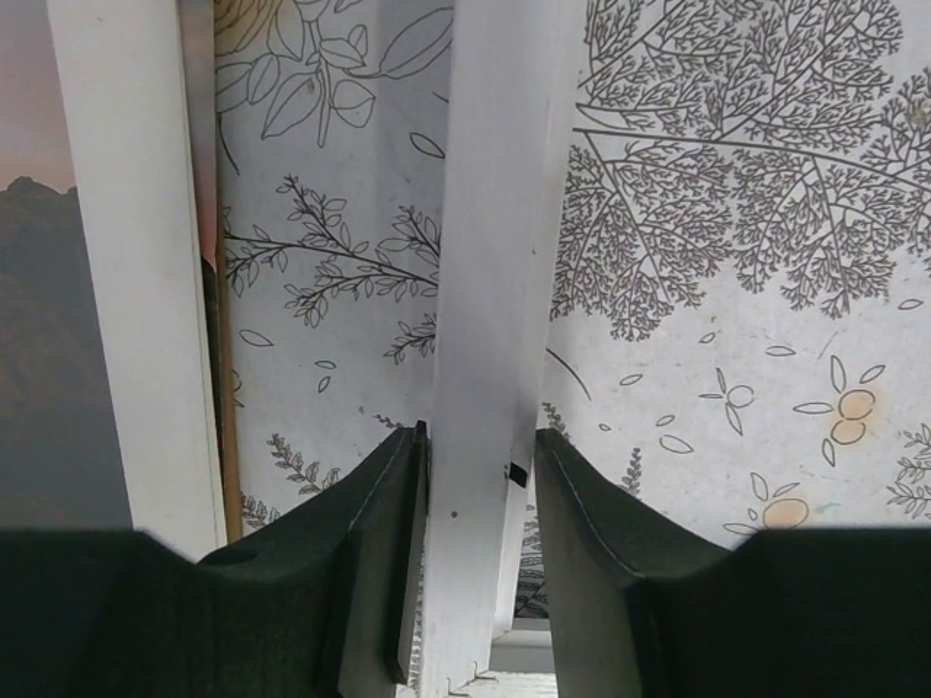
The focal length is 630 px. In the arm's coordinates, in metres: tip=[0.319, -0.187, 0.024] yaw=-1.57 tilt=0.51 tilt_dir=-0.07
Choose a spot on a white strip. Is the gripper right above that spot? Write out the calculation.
White strip: at (115, 37)
Spot straight below the gripper: (479, 434)
Error right in the image ≈ -0.075 m
Error up in the image ≈ 0.086 m
Image right, in the arm's axes = (cos(yaw), sin(yaw)) = (cos(-1.57), sin(-1.57)) = (0.001, -1.000)
Image up, in the arm's axes = (-sin(yaw), cos(yaw)) = (1.000, 0.001)
Move = error right * image right + error up * image up = -0.075 * (0.001, -1.000) + 0.086 * (1.000, 0.001) = (0.086, 0.075) m
New position = tip + move = (0.319, -0.187) + (0.086, 0.075) = (0.405, -0.112) m
Length of the move = sqrt(0.086^2 + 0.075^2) = 0.114 m
Lined up (within 0.02 m)? 0.114 >= 0.02, so no
